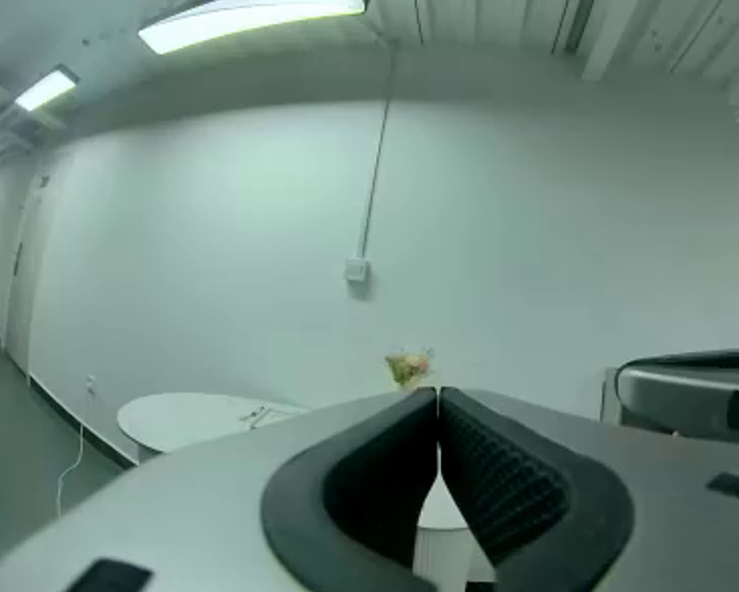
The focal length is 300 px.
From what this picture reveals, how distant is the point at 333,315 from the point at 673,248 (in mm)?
1471

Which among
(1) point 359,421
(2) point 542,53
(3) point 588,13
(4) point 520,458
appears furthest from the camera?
(2) point 542,53

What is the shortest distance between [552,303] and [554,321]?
70 millimetres

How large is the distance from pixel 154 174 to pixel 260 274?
1.194 m

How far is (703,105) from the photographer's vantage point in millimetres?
790

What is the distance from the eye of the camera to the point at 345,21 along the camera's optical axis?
1.258 meters

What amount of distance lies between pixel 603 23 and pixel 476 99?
27.46 inches

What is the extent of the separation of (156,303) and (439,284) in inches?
59.87

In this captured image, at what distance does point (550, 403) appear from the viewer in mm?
1002

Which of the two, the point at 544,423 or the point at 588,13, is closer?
the point at 544,423

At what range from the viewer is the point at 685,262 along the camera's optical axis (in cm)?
85.1

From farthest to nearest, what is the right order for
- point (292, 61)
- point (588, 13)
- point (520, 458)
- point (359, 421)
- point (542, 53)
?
point (292, 61), point (542, 53), point (588, 13), point (359, 421), point (520, 458)

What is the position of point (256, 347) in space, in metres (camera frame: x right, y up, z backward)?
(-0.497, -0.232, -1.370)

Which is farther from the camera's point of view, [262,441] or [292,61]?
[292,61]

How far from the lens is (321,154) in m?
1.380

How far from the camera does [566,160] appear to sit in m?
1.033

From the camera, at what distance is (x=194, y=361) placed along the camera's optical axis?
1.472m

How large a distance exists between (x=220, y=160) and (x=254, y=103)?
39.3 centimetres

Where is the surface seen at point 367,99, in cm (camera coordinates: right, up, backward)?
(-4.4, 98.1, -134.3)

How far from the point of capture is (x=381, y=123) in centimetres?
130.3

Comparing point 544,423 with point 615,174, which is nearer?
point 544,423

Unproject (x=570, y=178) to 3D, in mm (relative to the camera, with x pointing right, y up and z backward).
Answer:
(837, 477, -1025)

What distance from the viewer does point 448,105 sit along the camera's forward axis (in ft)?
3.981
